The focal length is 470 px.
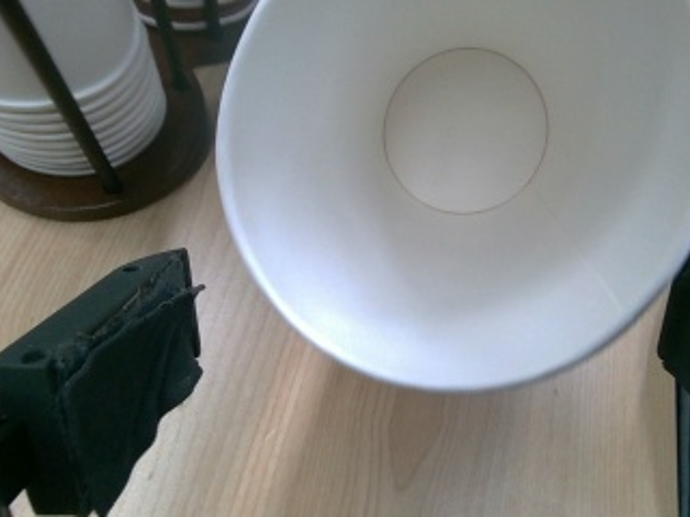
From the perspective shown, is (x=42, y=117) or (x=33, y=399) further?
(x=42, y=117)

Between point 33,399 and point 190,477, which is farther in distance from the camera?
point 190,477

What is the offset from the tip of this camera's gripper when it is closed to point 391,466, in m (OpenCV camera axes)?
(0.001, 0.084, 0.082)

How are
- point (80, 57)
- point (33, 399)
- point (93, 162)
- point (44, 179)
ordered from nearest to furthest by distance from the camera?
1. point (33, 399)
2. point (80, 57)
3. point (93, 162)
4. point (44, 179)

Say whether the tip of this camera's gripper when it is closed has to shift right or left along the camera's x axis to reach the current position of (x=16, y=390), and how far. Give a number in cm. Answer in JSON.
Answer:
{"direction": "left", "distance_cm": 5.7}

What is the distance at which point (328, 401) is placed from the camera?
0.199 m

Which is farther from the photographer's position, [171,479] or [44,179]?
[44,179]

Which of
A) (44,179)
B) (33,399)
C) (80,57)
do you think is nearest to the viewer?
(33,399)

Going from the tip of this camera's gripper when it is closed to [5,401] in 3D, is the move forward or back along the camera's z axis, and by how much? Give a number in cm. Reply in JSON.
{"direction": "back", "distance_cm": 5.1}

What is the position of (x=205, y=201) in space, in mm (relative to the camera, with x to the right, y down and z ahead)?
(-66, -27, 230)

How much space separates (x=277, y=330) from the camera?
8.22 inches

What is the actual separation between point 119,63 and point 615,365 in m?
0.255

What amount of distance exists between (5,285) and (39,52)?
107 mm

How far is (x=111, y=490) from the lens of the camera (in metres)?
0.067

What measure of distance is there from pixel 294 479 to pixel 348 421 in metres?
0.030

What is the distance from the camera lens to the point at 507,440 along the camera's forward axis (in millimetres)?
201

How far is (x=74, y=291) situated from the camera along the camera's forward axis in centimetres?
20.5

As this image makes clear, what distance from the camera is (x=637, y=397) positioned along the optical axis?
0.216 m

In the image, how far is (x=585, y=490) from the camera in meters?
0.197

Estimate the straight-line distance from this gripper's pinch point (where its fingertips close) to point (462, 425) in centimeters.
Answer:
12.1

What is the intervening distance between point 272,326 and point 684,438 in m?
0.198

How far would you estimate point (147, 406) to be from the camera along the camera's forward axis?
0.241 ft

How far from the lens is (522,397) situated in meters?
0.210

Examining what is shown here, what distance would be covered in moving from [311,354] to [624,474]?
0.151 metres

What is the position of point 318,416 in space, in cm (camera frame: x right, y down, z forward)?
(-1.1, 6.6, 19.6)

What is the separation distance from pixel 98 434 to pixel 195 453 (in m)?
0.135

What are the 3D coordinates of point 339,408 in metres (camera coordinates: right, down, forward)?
(-0.002, 0.063, 0.199)
